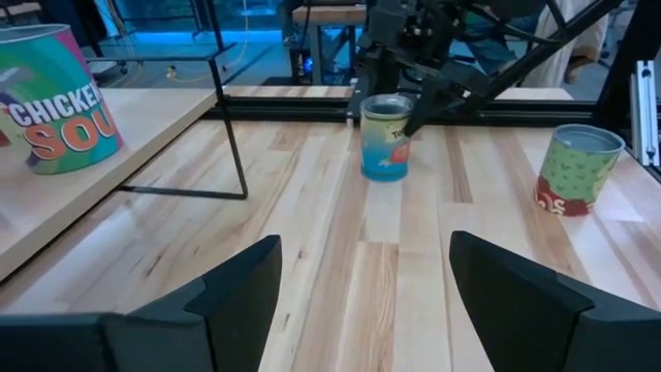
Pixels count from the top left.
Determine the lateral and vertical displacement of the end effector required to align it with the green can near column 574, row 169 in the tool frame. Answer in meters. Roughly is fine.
Right 0.25 m, down 0.05 m.
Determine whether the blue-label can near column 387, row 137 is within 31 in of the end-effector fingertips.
Yes.
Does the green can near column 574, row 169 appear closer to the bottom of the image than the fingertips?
No.
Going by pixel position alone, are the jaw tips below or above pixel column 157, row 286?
Above.
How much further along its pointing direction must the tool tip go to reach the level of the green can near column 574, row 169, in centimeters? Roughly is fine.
Roughly 24 cm.
